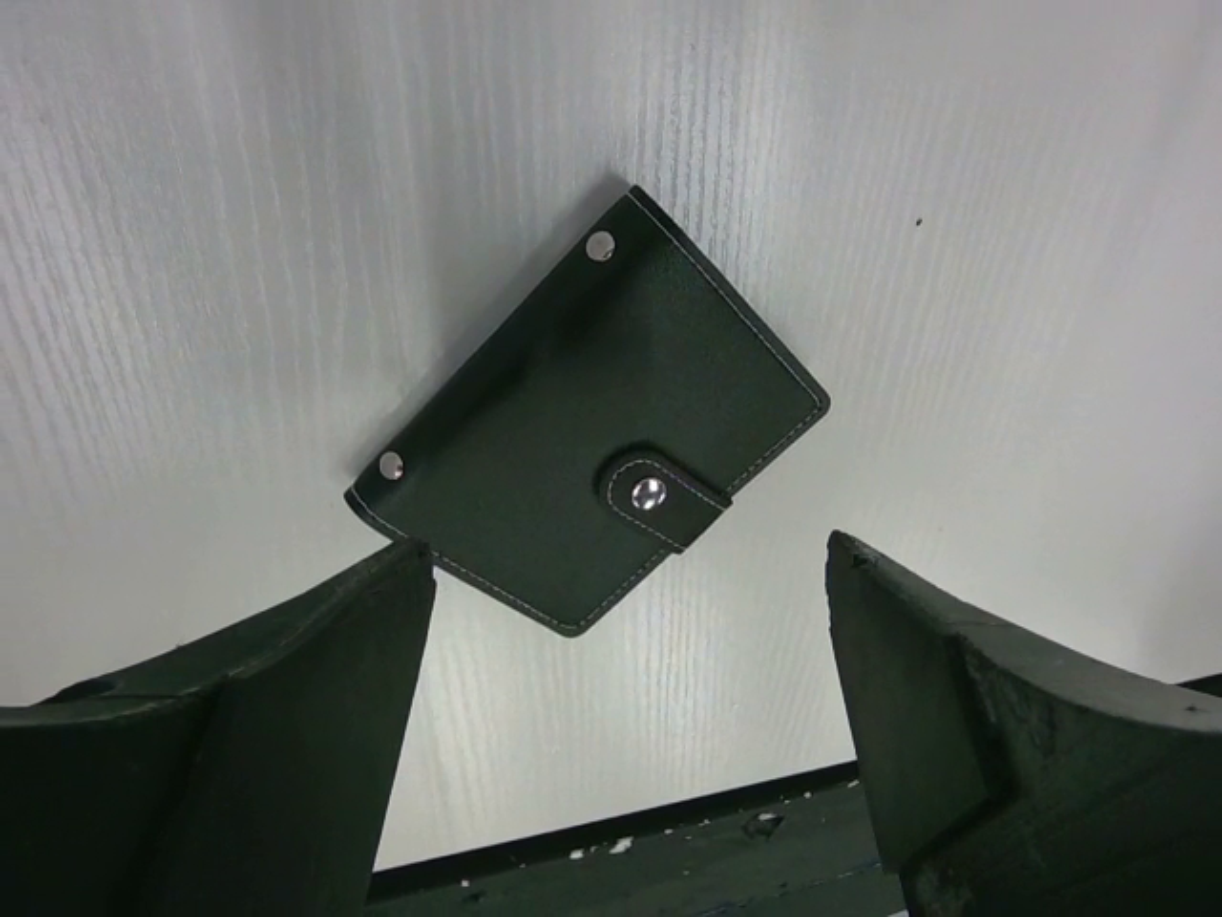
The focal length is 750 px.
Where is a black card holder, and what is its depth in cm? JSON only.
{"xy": [604, 425], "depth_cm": 19.0}
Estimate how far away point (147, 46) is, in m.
0.14
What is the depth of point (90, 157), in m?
0.14
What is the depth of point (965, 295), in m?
0.22
